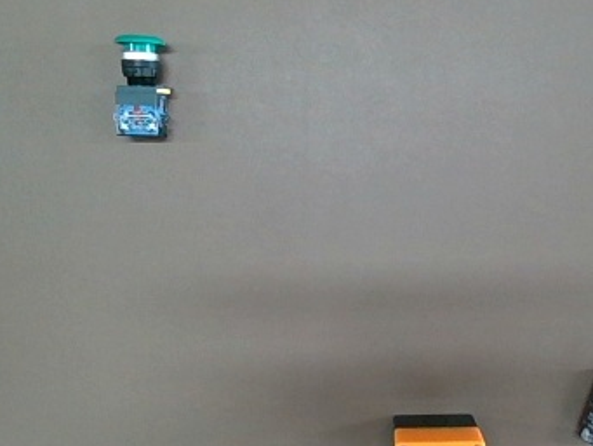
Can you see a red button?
No
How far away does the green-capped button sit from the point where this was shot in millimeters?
Depth: 556 millimeters.
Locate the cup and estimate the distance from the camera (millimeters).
The camera can't see the cup from here.
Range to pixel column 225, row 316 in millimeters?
Looks like 589 millimeters.
